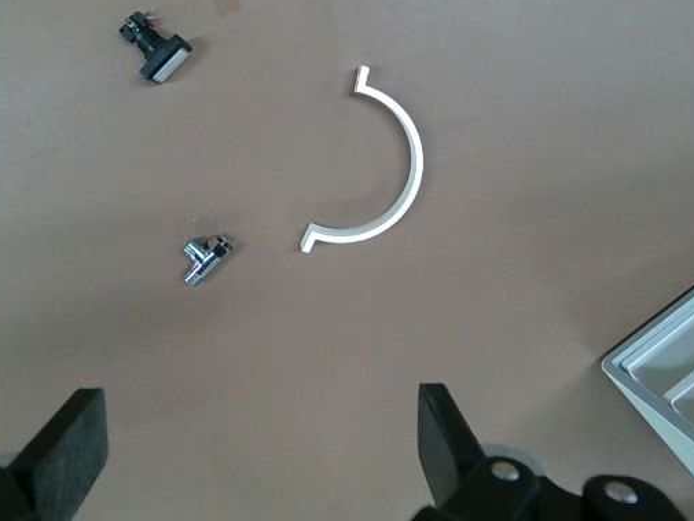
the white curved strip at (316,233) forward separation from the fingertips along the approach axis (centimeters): 38
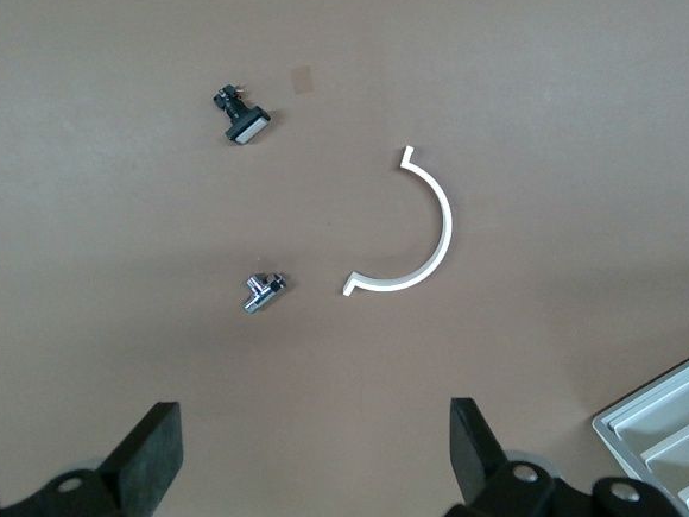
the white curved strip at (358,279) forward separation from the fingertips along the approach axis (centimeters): 39
